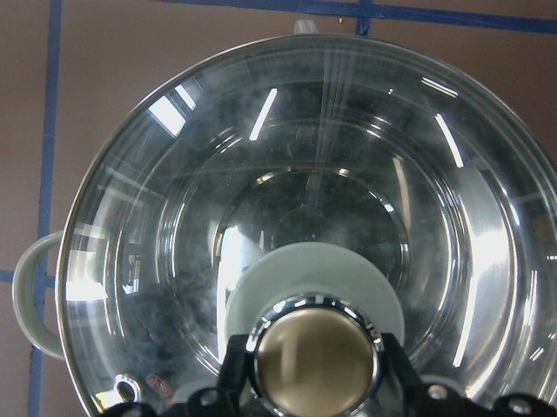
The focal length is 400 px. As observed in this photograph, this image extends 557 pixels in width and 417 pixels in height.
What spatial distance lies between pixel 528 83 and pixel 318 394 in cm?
28.6

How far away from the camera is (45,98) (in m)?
0.32

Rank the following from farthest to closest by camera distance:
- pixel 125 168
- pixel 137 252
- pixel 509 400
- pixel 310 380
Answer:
pixel 137 252
pixel 125 168
pixel 310 380
pixel 509 400

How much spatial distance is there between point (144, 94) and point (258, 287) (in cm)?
22.9

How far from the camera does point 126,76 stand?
31.9 cm

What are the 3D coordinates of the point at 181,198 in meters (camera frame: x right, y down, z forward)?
(-0.061, -0.004, 0.241)

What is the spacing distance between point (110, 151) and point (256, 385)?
0.12 metres

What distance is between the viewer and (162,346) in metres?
0.22

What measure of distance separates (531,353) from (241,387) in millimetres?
147

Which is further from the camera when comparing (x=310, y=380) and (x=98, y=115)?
(x=98, y=115)

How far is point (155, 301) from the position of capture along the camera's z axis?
0.23m

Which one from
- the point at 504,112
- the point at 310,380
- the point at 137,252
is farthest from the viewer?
the point at 137,252

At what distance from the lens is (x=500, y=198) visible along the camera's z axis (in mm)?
198

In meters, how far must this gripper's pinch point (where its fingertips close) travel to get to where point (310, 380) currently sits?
0.03

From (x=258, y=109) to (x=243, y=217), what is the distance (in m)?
0.09

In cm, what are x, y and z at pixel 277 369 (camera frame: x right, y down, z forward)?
(-0.2, 5.3, 13.0)

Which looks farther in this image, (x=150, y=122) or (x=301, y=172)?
(x=301, y=172)

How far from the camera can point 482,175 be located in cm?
20.4

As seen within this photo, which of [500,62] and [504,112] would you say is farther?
[500,62]

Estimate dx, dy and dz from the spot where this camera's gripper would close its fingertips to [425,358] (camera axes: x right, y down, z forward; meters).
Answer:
(0.078, 0.036, 0.094)

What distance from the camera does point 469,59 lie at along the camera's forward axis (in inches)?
11.83

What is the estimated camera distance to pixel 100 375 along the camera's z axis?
19.3 cm

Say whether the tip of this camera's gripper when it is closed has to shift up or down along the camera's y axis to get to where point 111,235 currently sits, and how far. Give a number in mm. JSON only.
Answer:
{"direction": "up", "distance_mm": 45}

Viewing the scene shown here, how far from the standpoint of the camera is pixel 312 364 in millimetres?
129

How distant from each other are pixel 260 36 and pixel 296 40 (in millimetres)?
136

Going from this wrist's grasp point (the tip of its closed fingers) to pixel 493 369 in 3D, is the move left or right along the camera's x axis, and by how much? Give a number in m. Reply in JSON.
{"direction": "right", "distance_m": 0.098}

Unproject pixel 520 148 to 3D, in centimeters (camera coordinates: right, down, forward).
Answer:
(10.4, -2.5, 17.7)
